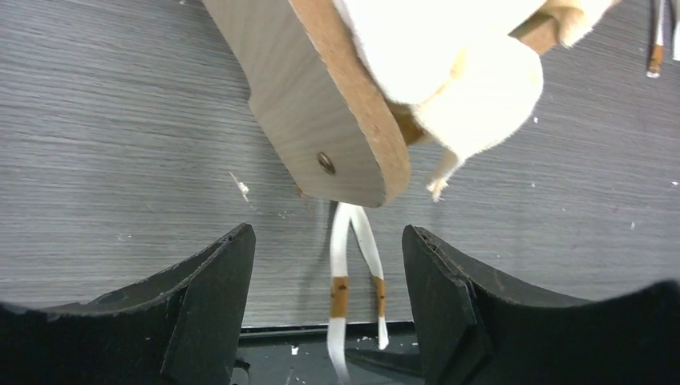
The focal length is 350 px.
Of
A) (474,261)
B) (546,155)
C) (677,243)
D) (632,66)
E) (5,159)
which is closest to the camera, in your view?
(474,261)

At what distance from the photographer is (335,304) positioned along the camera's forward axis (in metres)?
0.263

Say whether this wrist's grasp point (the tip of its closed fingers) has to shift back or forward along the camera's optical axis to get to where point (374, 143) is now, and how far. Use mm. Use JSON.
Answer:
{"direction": "back", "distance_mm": 36}

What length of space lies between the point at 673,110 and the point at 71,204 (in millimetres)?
594

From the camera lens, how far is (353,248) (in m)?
0.273

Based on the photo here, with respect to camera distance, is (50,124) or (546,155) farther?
(546,155)

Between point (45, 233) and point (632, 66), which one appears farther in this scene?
point (632, 66)

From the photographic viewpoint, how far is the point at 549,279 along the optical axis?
0.347 metres

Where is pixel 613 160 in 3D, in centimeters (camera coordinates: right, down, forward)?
(29.5, -3.5, 37.0)

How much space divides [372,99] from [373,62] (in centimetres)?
1.1

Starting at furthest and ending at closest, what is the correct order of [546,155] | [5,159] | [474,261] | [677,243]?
[677,243] → [546,155] → [5,159] → [474,261]

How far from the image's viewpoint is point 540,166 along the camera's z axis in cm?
33.5

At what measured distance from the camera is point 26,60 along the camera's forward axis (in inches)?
7.79

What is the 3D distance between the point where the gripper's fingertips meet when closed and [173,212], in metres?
0.133

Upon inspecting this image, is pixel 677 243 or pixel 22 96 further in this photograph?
pixel 677 243

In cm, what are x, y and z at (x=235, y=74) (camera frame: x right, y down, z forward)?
(-7.2, -8.2, 23.6)

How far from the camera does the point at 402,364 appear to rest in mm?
182

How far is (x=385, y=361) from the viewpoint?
189 mm

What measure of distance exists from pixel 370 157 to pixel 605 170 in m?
0.369

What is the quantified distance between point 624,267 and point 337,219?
0.349 meters

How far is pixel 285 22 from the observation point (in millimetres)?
111

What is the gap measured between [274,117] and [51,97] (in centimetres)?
13.9

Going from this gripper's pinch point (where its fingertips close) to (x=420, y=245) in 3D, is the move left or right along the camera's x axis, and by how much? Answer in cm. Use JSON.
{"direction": "right", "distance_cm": 3.2}

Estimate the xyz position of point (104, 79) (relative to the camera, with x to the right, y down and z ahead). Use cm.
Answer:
(-14.5, -7.0, 21.1)

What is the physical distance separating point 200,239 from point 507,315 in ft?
0.698

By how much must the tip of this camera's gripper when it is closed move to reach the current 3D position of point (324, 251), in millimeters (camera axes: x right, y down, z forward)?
(-9, 26, 115)

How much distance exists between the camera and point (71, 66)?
0.205 metres
